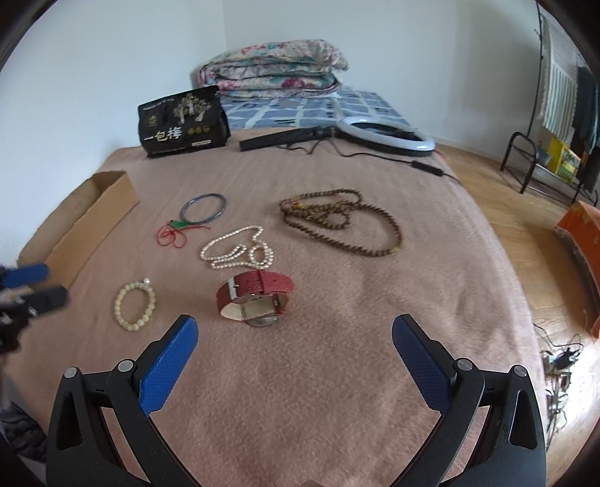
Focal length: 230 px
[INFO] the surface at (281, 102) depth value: 85.5 cm
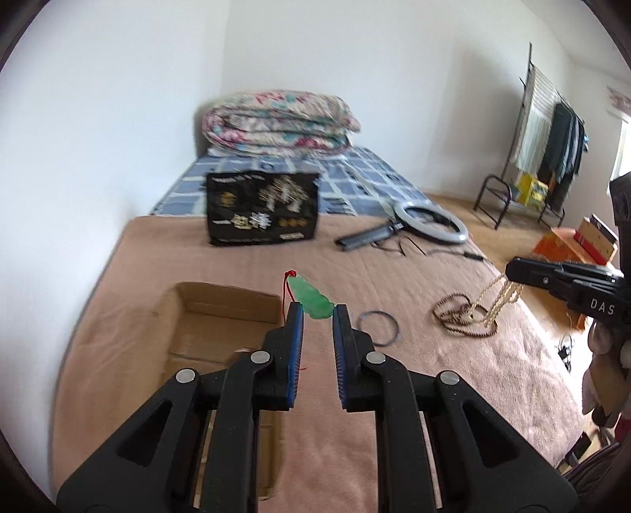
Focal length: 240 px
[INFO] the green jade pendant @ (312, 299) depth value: 12.9 cm
